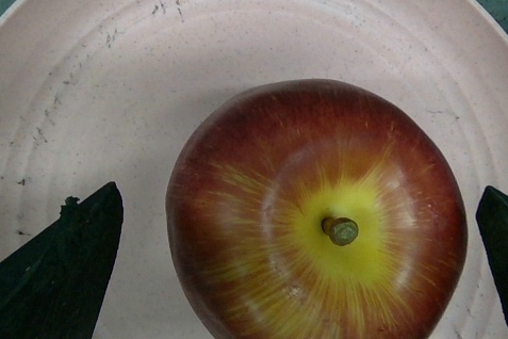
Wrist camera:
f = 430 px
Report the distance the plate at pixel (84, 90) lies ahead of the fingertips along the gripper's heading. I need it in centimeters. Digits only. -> 7.0
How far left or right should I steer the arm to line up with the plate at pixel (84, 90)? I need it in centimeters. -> 7.7 left
